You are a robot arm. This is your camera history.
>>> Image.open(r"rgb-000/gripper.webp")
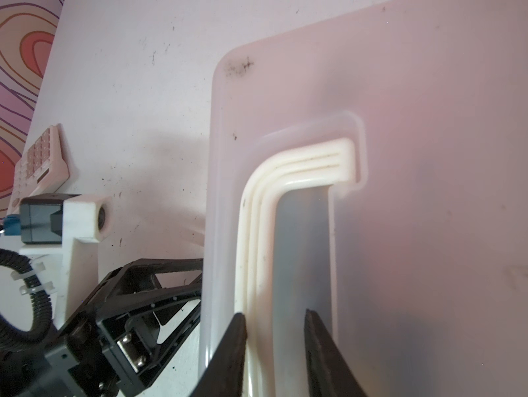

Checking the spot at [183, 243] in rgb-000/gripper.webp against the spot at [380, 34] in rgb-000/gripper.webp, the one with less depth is the spot at [380, 34] in rgb-000/gripper.webp.
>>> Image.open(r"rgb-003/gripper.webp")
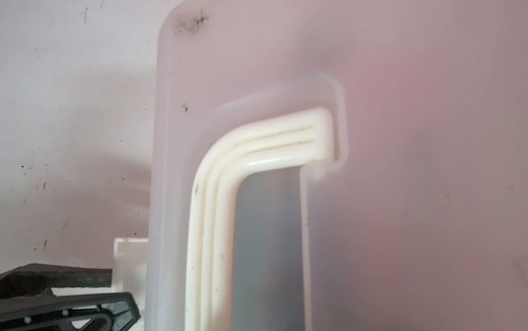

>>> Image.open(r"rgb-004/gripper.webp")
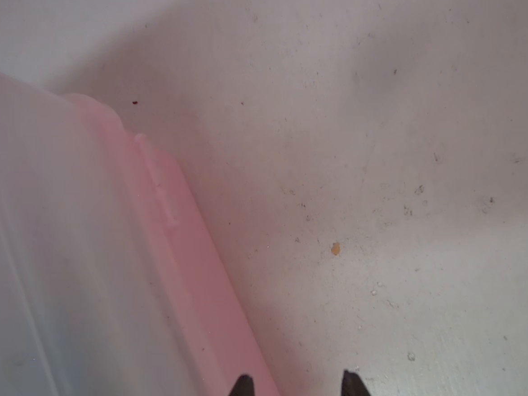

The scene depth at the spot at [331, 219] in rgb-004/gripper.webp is 19.8 centimetres.
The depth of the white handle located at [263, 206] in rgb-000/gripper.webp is 10.1 centimetres.
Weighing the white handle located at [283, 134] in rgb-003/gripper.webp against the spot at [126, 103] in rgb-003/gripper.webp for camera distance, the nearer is the white handle located at [283, 134] in rgb-003/gripper.webp.
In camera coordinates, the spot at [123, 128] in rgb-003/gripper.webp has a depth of 28.5 centimetres.
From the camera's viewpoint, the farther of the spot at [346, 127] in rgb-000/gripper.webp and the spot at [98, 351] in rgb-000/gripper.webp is the spot at [98, 351] in rgb-000/gripper.webp.
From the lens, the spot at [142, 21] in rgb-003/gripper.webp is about 31.0 centimetres away.
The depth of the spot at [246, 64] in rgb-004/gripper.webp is 23.2 centimetres.
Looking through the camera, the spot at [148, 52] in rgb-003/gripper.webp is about 29.8 centimetres away.
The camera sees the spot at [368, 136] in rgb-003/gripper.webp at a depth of 10.0 centimetres.
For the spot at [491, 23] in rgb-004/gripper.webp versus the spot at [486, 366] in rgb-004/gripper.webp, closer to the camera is the spot at [486, 366] in rgb-004/gripper.webp.
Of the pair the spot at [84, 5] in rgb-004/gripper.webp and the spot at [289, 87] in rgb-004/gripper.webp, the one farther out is the spot at [84, 5] in rgb-004/gripper.webp.
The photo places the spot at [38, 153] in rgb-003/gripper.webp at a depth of 31.2 centimetres.
